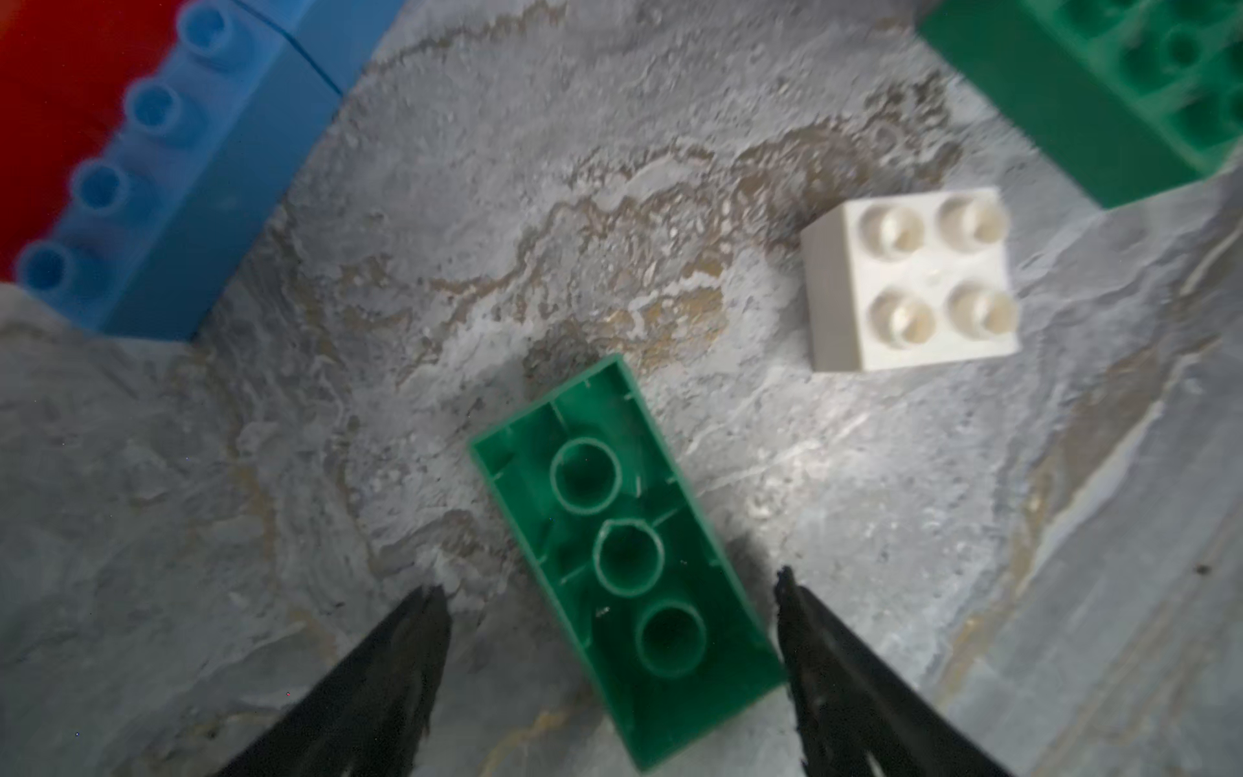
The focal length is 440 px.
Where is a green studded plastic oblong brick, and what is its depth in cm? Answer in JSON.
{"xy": [636, 575], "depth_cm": 8.7}
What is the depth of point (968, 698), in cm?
10.5
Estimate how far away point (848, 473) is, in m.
0.104
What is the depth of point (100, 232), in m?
0.080
